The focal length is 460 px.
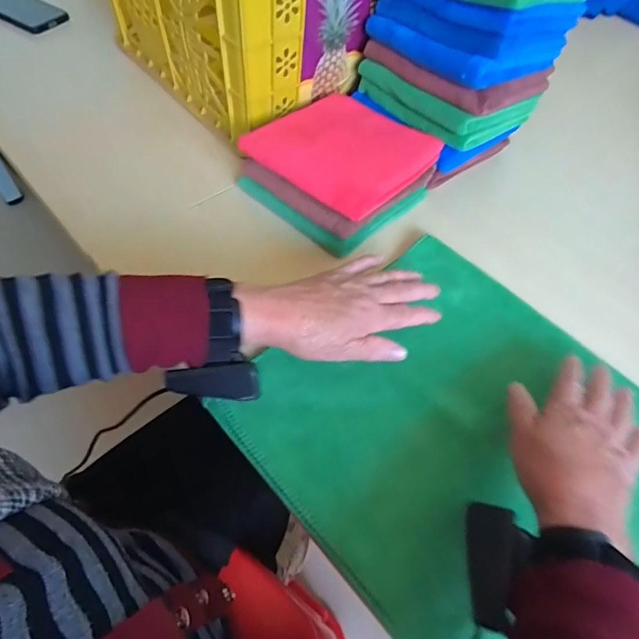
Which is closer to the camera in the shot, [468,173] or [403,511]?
[403,511]

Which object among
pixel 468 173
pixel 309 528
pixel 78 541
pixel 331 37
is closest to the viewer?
pixel 78 541

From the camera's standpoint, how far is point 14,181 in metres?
1.675

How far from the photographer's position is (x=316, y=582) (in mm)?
970

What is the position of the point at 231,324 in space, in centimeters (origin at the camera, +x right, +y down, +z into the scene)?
(-6.5, 0.4, 34.6)

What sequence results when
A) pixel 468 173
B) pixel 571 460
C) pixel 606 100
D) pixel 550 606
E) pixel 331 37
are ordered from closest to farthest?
pixel 550 606
pixel 571 460
pixel 331 37
pixel 468 173
pixel 606 100

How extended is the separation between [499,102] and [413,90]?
0.101 metres

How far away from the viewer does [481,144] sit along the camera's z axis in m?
0.590

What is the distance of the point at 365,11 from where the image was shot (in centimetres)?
57.1

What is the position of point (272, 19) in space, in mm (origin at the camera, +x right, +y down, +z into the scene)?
(-50, -324, 502)

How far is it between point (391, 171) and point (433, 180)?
4.55 inches

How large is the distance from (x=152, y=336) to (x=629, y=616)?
33.3cm

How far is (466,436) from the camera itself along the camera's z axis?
399 mm

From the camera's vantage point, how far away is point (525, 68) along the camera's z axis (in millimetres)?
539

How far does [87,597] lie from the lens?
20.5 cm

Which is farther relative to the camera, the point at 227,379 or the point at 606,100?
the point at 606,100

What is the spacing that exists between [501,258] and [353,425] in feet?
1.034

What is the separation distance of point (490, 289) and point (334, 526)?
11.60 inches

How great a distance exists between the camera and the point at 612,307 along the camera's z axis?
548 mm

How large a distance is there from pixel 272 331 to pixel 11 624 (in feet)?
0.748

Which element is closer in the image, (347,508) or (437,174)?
(347,508)

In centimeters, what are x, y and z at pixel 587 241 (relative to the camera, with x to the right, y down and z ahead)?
(33.6, -9.8, 58.3)

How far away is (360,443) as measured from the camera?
15.25 inches
